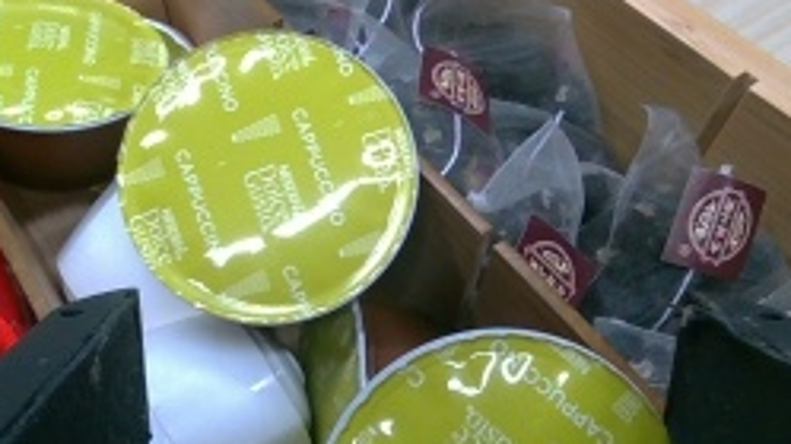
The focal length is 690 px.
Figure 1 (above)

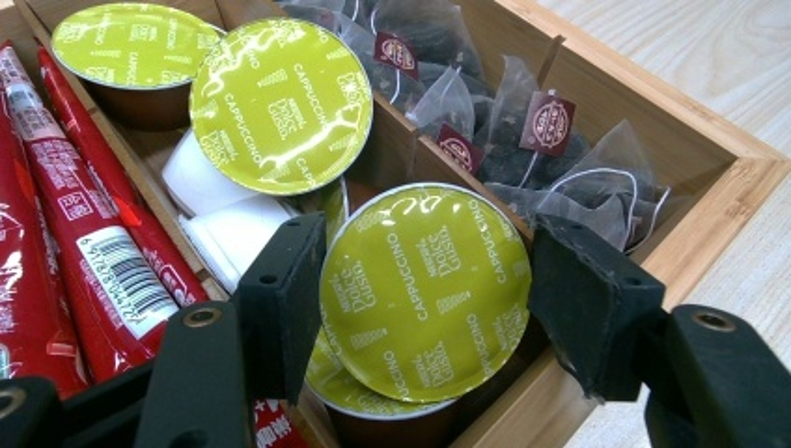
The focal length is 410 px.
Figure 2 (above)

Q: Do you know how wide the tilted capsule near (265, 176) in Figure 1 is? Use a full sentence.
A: The tilted capsule near (265, 176) in Figure 1 is roughly 53 mm across.
